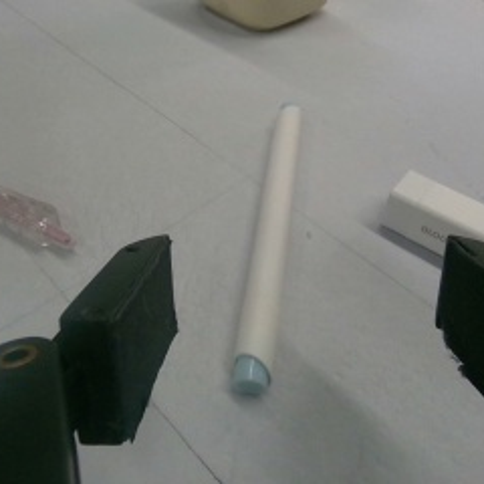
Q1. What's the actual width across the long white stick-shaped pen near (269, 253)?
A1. 1.4 cm.

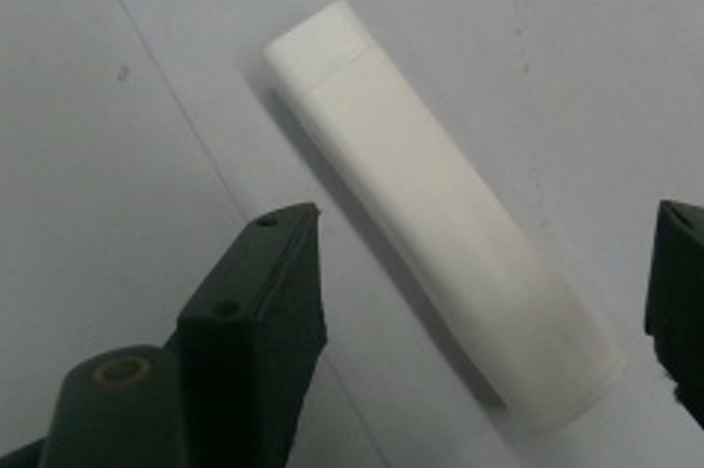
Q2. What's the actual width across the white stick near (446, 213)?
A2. 2.1 cm.

